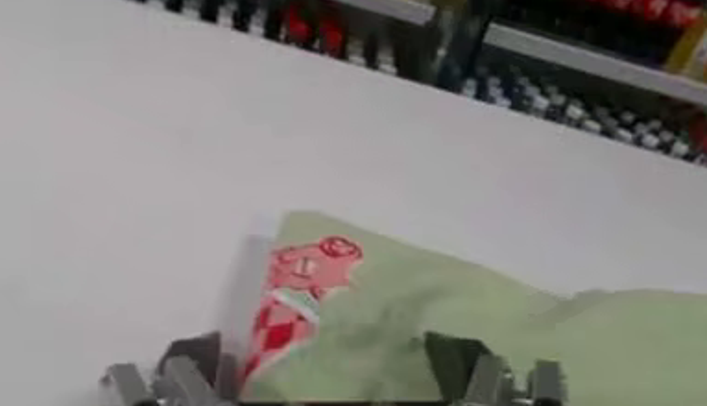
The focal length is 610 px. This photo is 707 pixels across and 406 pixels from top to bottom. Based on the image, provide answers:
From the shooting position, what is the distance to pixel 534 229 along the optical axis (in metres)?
0.42

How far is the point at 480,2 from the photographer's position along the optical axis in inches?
45.66

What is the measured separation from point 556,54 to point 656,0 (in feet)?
0.74

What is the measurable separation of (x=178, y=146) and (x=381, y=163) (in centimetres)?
14.1

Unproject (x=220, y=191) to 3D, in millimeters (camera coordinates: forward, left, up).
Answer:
(346, 78, 7)

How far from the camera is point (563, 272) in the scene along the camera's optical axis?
387 millimetres

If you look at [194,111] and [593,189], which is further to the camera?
[593,189]

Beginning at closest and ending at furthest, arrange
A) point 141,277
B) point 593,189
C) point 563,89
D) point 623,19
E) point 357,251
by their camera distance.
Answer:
point 141,277, point 357,251, point 593,189, point 623,19, point 563,89

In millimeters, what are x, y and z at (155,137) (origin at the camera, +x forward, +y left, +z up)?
(368, 124, 41)

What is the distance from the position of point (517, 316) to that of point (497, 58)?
1298mm

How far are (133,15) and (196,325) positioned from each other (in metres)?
0.34

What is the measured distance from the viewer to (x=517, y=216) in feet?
1.40

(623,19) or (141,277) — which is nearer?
(141,277)

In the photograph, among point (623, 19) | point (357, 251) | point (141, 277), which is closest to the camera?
point (141, 277)

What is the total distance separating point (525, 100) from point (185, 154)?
1.16 m

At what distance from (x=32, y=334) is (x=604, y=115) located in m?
1.48

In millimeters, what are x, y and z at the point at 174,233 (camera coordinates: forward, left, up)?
(305, 92, -16)

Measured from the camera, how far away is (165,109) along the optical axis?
15.66 inches

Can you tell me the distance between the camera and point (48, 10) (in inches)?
18.07

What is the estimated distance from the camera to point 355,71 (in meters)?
0.55

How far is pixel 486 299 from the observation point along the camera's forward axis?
1.074ft

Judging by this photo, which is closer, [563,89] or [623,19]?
[623,19]

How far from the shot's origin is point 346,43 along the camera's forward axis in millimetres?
1384
